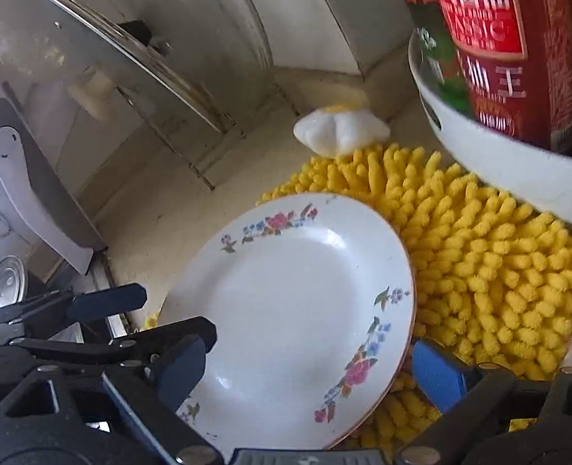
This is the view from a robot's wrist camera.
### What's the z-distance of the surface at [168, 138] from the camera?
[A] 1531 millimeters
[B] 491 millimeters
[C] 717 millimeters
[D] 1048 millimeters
[B] 491 millimeters

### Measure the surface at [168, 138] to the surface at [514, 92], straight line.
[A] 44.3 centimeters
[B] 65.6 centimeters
[A] 44.3 centimeters

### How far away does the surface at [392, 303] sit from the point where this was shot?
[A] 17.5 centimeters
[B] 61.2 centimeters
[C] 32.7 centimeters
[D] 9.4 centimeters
[A] 17.5 centimeters

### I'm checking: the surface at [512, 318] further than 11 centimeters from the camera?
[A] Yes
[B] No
[A] Yes

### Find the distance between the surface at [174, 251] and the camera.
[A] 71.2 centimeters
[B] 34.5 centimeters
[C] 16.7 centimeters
[B] 34.5 centimeters

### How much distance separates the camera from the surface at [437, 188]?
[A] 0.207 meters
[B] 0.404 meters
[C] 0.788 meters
[A] 0.207 meters

